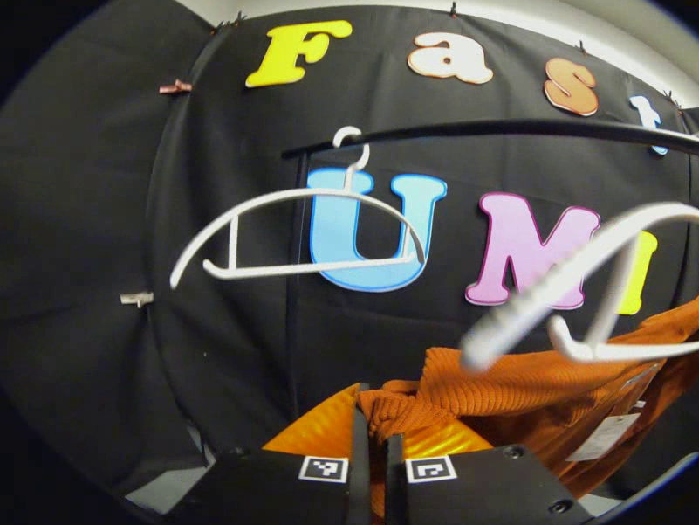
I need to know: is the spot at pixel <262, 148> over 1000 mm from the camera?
No.
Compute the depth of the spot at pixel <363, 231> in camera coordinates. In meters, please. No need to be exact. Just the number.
0.63
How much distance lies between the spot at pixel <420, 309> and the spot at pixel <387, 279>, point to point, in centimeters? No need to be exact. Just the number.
11
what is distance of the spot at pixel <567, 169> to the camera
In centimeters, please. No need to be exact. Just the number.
52
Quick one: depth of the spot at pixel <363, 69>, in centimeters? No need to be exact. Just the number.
58
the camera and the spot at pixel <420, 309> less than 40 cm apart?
No.
